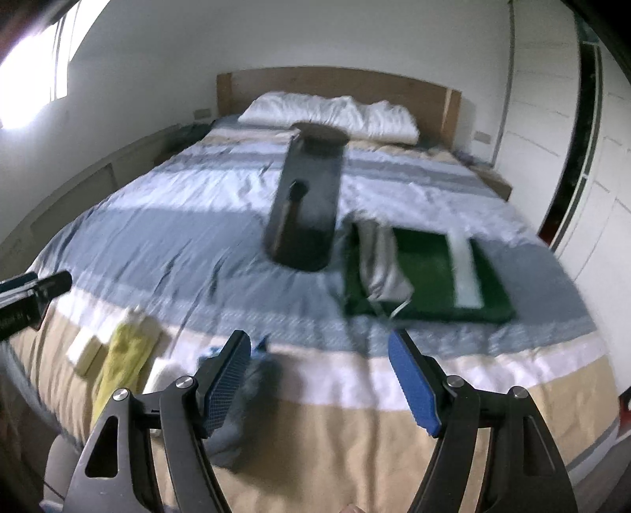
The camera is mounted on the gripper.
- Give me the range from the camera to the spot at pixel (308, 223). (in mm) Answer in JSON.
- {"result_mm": 408}
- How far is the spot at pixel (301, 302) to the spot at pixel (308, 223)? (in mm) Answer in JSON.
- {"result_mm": 132}
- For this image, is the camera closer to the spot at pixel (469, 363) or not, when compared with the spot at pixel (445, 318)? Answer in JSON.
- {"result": true}
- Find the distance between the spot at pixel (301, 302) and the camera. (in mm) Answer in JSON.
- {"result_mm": 406}
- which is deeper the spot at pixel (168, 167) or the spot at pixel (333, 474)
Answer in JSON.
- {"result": "spot at pixel (168, 167)"}
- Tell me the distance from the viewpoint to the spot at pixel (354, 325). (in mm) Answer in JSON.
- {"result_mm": 379}
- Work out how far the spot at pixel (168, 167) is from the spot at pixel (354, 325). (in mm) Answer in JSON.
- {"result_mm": 1139}
